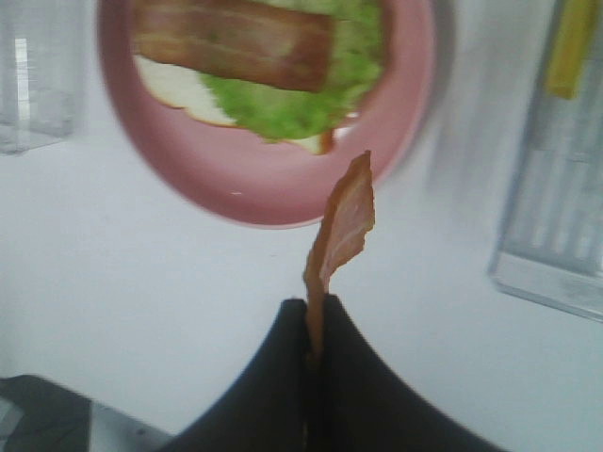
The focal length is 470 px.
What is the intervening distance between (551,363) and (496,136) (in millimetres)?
139

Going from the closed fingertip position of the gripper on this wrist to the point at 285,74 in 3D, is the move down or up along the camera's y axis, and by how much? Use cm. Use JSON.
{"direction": "up", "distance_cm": 10.6}

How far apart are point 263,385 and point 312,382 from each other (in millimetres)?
26

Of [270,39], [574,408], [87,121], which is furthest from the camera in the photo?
[87,121]

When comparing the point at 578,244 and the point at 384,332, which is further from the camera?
the point at 384,332

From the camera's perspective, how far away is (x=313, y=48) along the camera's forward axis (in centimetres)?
25.5

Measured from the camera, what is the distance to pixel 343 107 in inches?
10.21

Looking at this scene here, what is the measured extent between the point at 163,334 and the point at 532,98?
0.993ft

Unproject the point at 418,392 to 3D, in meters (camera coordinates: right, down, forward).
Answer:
(0.078, 0.121, 0.314)

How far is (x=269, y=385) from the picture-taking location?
3.09 inches

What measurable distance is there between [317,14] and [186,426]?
1.063 ft

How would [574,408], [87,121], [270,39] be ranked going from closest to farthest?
[270,39], [574,408], [87,121]

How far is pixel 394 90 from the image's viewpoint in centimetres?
26.8

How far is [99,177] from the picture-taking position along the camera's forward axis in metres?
0.354

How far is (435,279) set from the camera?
29.4 centimetres

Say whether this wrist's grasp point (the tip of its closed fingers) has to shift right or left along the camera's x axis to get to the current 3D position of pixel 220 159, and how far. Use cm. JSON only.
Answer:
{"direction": "left", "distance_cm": 5.5}

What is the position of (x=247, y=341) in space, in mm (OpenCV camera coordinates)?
(-40, 97, 346)

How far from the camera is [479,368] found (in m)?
0.297

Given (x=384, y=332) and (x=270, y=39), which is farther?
(x=384, y=332)

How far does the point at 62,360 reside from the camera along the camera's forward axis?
1.343 feet

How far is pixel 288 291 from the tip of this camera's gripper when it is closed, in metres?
0.209

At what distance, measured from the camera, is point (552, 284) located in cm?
27.4

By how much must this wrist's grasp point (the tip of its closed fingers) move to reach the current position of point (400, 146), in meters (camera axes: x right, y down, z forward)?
(0.053, -0.065, 0.133)

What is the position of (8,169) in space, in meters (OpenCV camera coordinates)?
(-0.234, -0.031, 0.380)

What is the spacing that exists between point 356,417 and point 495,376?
264mm

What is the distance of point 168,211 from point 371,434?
0.983 ft

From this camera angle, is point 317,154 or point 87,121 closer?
point 317,154
